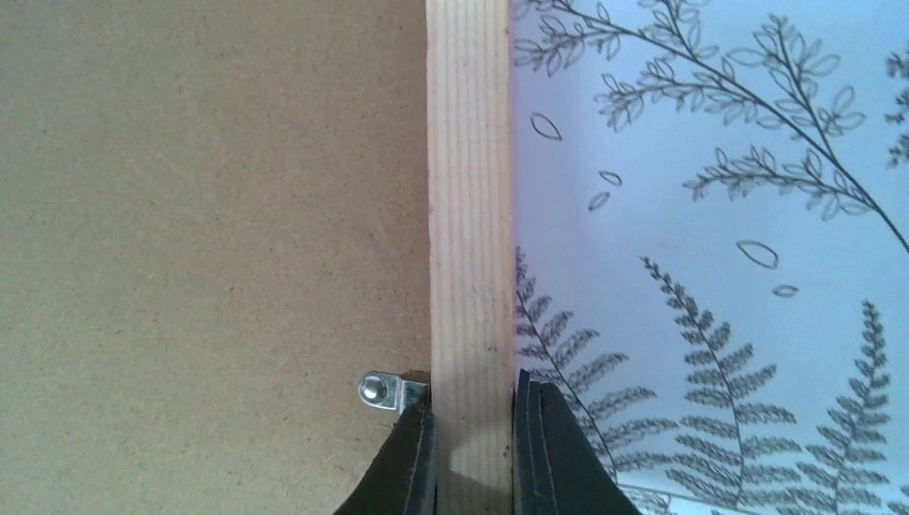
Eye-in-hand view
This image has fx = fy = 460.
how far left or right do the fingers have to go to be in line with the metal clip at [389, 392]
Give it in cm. left 1.7 cm
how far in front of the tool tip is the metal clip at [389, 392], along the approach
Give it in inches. 0.4 in
